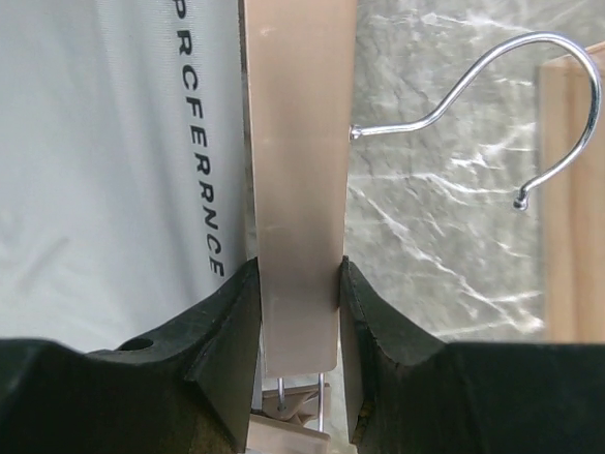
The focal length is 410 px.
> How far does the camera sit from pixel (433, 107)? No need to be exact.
The depth is 0.20 metres.
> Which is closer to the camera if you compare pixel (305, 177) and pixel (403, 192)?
Going with pixel (305, 177).
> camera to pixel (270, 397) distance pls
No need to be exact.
Maybe 0.18 metres.
